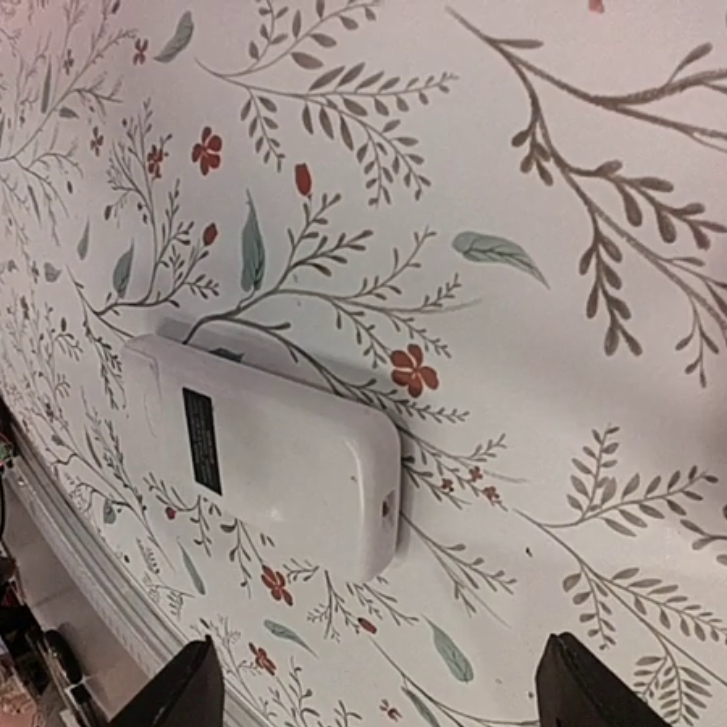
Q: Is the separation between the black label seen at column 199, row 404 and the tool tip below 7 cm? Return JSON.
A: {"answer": false}
